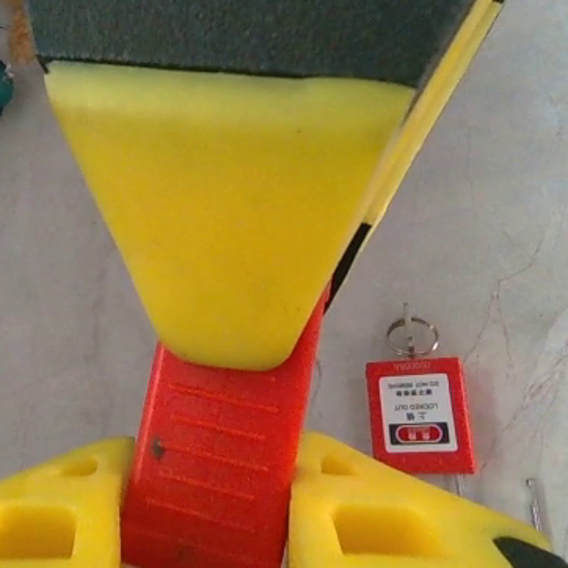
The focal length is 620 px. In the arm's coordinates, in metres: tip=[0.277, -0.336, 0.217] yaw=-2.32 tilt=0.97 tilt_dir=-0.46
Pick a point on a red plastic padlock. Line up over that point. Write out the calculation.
Red plastic padlock: at (211, 485)
Spot straight below the gripper: (206, 476)
Error right in the picture ≈ 0.008 m
Error up in the picture ≈ -0.003 m
Picture right, in the arm's axes = (cos(yaw), sin(yaw)) = (cos(-2.32), sin(-2.32)) = (-0.681, -0.732)
Picture up, in the arm's axes = (-sin(yaw), cos(yaw)) = (0.732, -0.681)
Move = error right × picture right + error up × picture up = 0.008 × (-0.681, -0.732) + (-0.003) × (0.732, -0.681) = (-0.008, -0.004) m
New position = tip + move = (0.277, -0.336) + (-0.008, -0.004) = (0.269, -0.340) m
Distance to move = √((-0.008)² + (-0.004)²) = 0.009 m
Already lined up (within 0.02 m)? 0.009 < 0.02, so yes
